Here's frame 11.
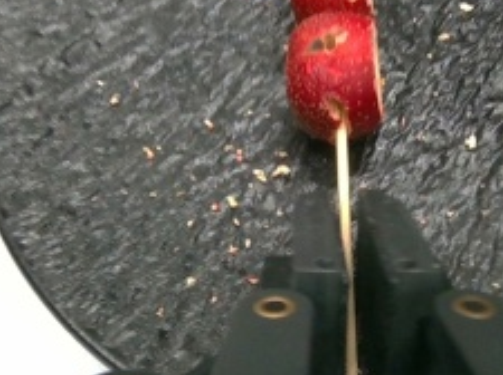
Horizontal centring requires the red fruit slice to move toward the left.
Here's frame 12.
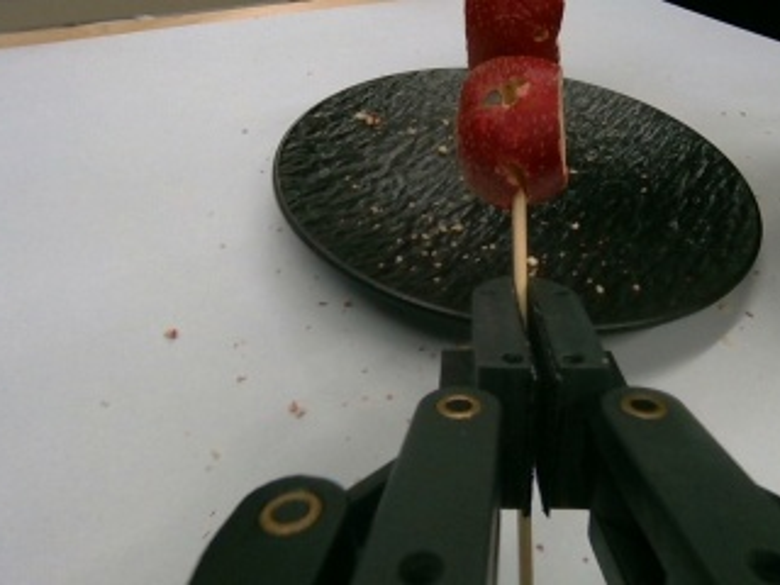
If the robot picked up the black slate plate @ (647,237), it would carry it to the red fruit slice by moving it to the left in the frame.
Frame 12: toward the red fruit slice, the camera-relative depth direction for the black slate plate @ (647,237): closer
